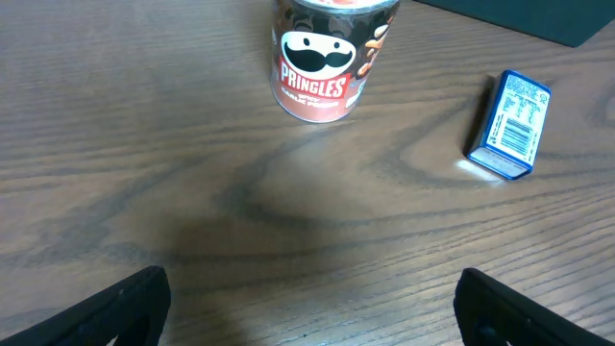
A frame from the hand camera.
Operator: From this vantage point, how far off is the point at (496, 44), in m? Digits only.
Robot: 0.276
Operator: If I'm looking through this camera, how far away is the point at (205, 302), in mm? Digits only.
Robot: 177
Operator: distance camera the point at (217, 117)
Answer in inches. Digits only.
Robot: 8.6
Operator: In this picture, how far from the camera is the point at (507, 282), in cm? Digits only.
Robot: 20.1
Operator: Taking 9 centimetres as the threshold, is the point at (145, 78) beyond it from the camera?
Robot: Yes.
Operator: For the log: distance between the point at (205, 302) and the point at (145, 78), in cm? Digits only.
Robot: 16.1
